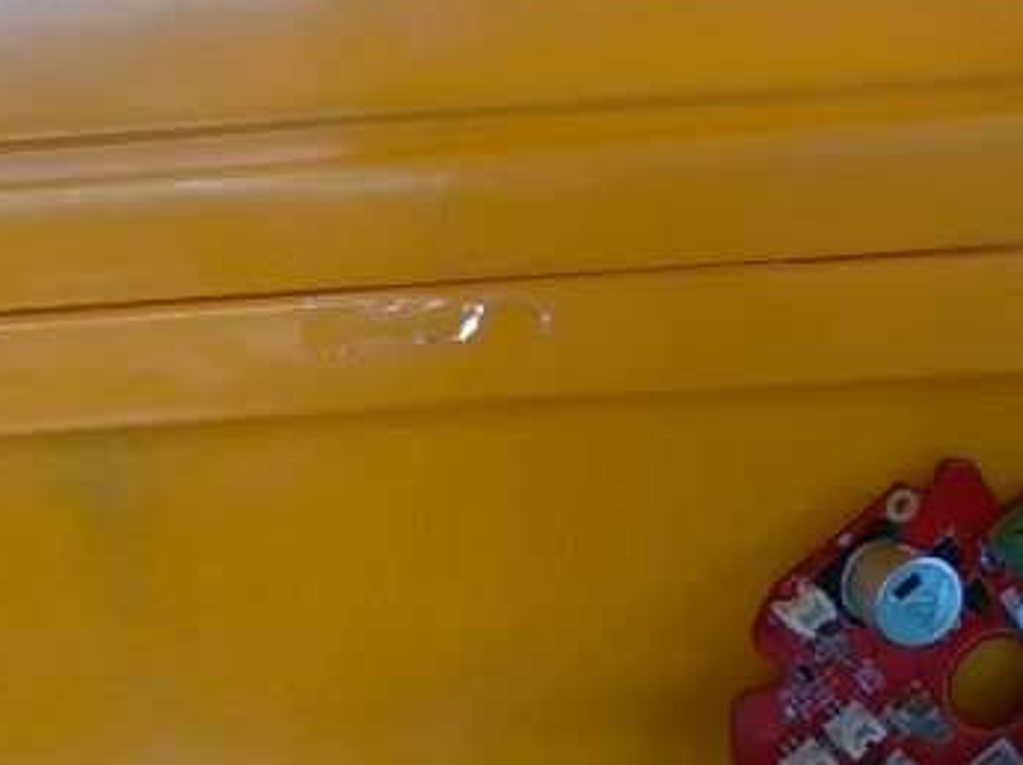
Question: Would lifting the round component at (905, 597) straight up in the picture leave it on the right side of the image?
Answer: yes

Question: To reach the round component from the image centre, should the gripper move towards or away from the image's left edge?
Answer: away from

